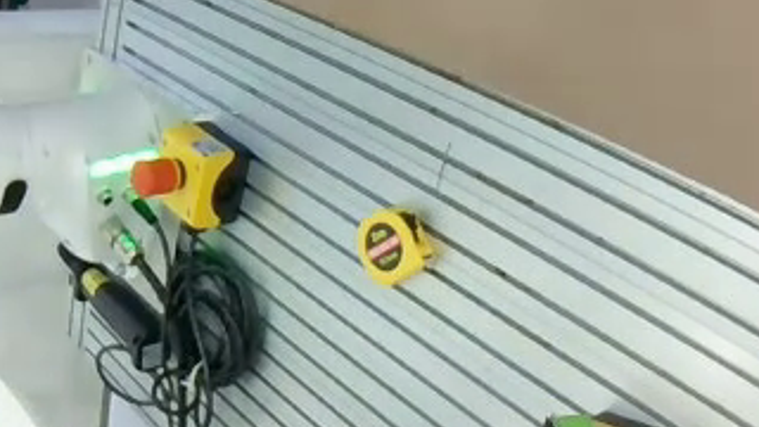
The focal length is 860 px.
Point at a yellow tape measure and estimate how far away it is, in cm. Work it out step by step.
Position in the image: (394, 243)
Edge pixels: (374, 214), (411, 275)
Apparent size = sqrt((411 - 374)^2 + (275 - 214)^2) = 71 px
Physical size ≈ 5.7 cm
Distance from the camera = focal length * physical size / apparent size = 860 * 5.7 / 71 = 69.0 cm
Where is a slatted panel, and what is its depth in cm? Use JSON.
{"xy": [532, 297], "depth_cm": 61.3}
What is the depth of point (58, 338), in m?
2.414
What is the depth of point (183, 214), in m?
0.812
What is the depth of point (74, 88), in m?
2.163
